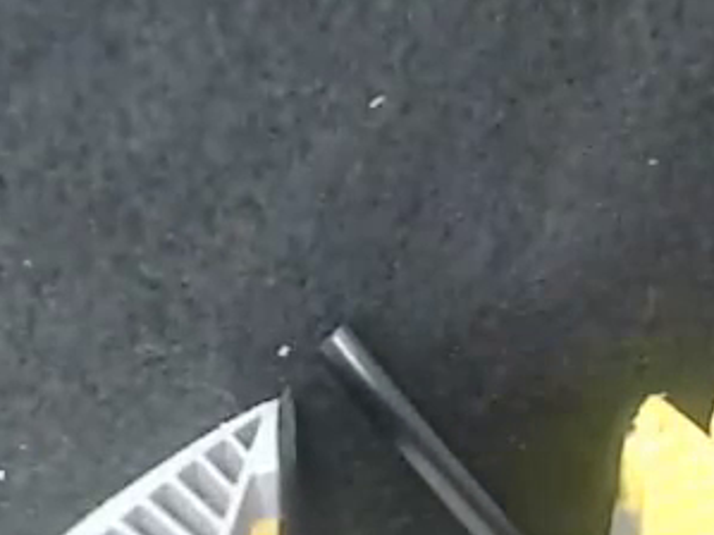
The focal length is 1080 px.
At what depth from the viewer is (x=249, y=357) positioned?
11.6 cm

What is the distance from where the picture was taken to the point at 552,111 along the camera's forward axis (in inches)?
4.26

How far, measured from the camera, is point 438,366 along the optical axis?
4.54 inches

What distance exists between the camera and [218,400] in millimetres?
117

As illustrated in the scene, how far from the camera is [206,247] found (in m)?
0.113

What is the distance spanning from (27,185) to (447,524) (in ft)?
0.188

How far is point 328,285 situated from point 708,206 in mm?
40

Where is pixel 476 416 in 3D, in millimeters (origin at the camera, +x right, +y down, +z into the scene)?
(13, 16, 117)

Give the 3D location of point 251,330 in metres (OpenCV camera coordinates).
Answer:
(-0.011, 0.007, 0.115)

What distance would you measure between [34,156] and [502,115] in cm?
4.7

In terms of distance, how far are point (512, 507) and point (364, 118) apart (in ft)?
0.150

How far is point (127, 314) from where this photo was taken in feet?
0.378

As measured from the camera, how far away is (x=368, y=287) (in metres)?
0.113

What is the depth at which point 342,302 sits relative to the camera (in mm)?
114

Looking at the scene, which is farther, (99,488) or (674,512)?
(99,488)

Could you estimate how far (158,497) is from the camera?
0.104 m

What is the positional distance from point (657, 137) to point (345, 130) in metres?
0.031

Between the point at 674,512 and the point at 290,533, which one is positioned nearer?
the point at 674,512

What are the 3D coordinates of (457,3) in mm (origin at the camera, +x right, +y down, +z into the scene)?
(10, -26, 106)
